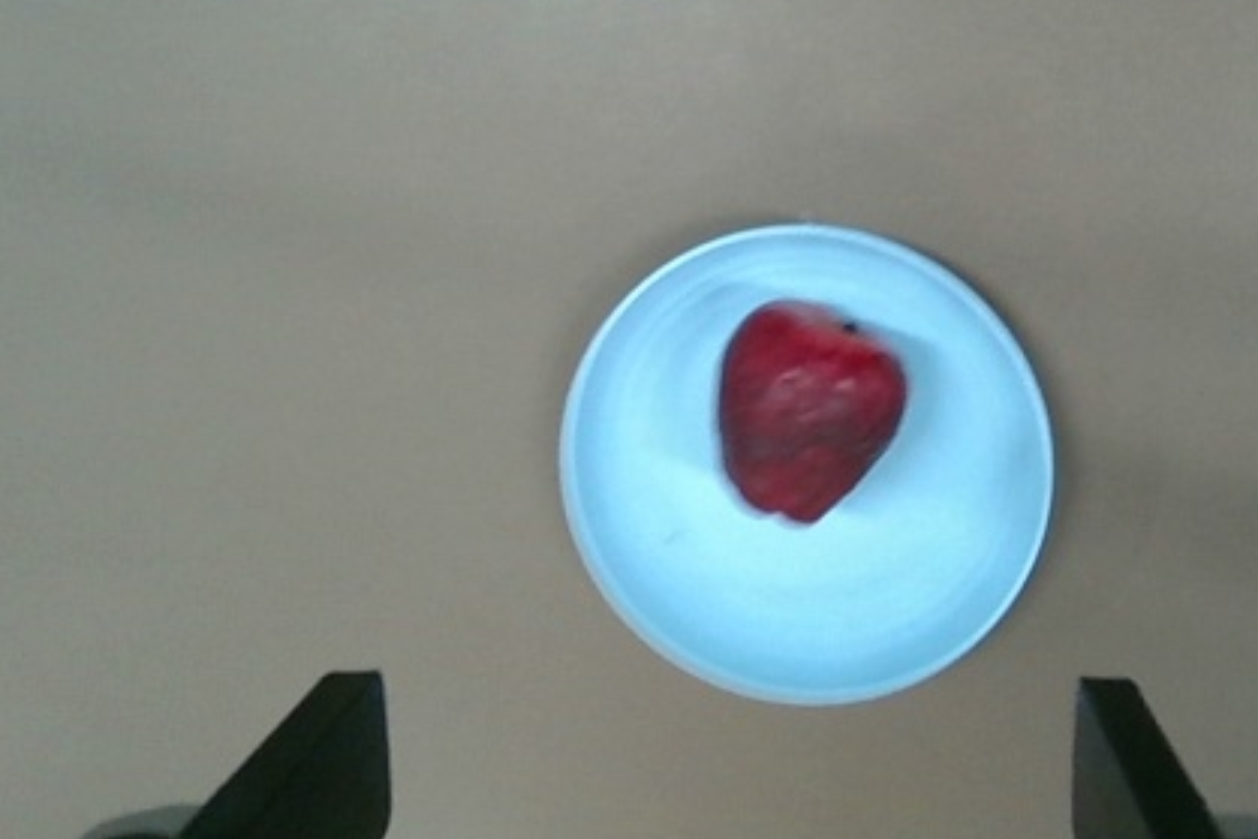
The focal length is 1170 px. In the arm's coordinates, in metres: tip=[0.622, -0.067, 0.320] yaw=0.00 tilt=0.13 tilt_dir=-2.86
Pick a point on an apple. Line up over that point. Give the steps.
Apple: pixel (811, 398)
Where the gripper would land: (863, 389)
Error right in the picture ≈ -0.019 m
Error up in the picture ≈ -0.003 m
Picture right, in the arm's axes = (cos(yaw), sin(yaw)) = (cos(0.00), sin(0.00)) = (1.000, 0.000)
Picture up, in the arm's axes = (-sin(yaw), cos(yaw)) = (0.000, 1.000)
Move = error right · picture right + error up · picture up = -0.019 · (1.000, 0.000) + (-0.003) · (0.000, 1.000) = (-0.019, -0.003) m
Goal = tip + move = (0.622, -0.067) + (-0.019, -0.003) = (0.603, -0.070) m
Distance to move = √((-0.019)² + (-0.003)²) = 0.019 m
Already lined up (within 0.02 m)? 0.019 < 0.02, so yes
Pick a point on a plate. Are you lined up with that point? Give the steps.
Plate: pixel (844, 608)
Where the gripper would land: (863, 389)
Error right in the picture ≈ -0.014 m
Error up in the picture ≈ -0.108 m
Picture right, in the arm's axes = (cos(yaw), sin(yaw)) = (cos(0.00), sin(0.00)) = (1.000, 0.000)
Picture up, in the arm's axes = (-sin(yaw), cos(yaw)) = (0.000, 1.000)
Move = error right · picture right + error up · picture up = -0.014 · (1.000, 0.000) + (-0.108) · (0.000, 1.000) = (-0.014, -0.108) m
Goal = tip + move = (0.622, -0.067) + (-0.014, -0.108) = (0.608, -0.175) m
Distance to move = √((-0.014)² + (-0.108)²) = 0.109 m
Lined up (within 0.02 m)? 0.109 ≥ 0.02, so no
